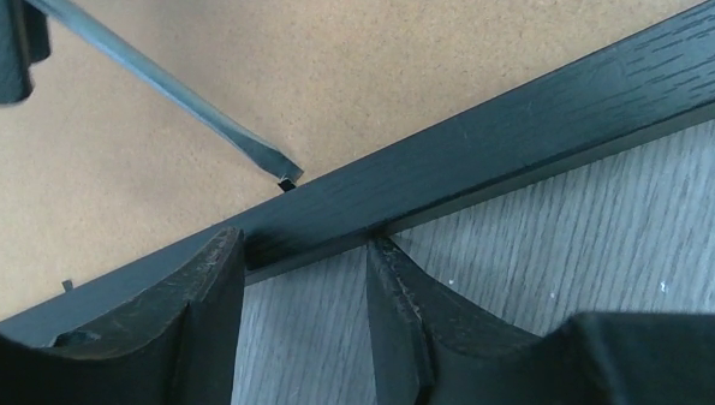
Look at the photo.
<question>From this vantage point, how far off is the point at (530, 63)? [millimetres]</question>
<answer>Roughly 120 mm from the viewpoint.</answer>
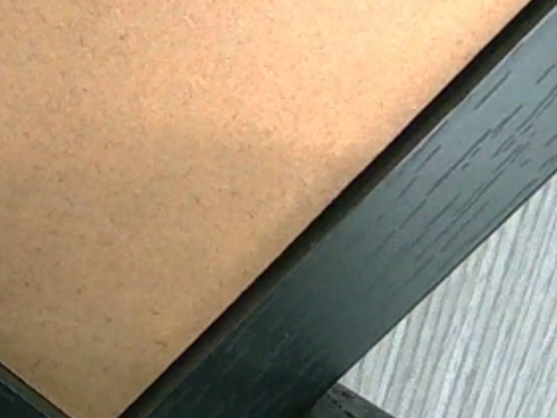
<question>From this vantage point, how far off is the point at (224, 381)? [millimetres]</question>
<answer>Roughly 125 mm from the viewpoint.</answer>
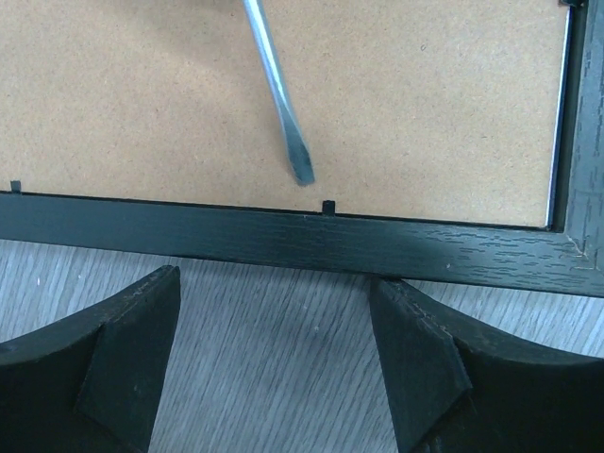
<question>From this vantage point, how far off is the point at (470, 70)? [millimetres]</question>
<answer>Roughly 127 mm from the viewpoint.</answer>
